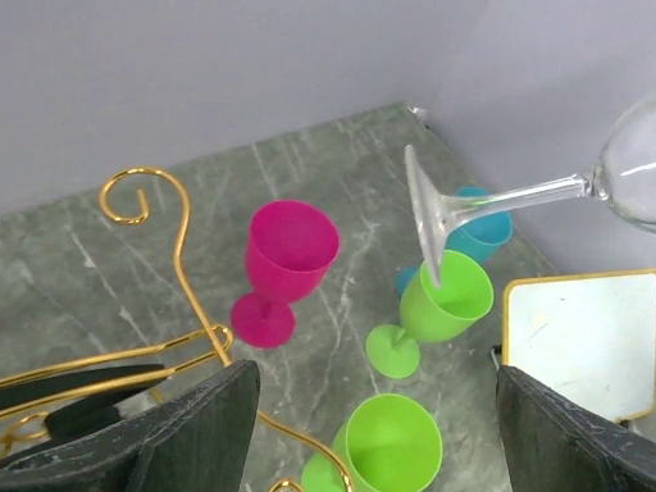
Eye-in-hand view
Suppose a caption reads 'the pink goblet at [292, 249] appears on the right side of the lime green goblet at [434, 314]'. Is the caption correct?
Answer: no
Tapping the pink goblet at [292, 249] on its left side as the camera sees it: will that move the pink goblet at [292, 249] away from the lime green goblet at [434, 314]?
Answer: no
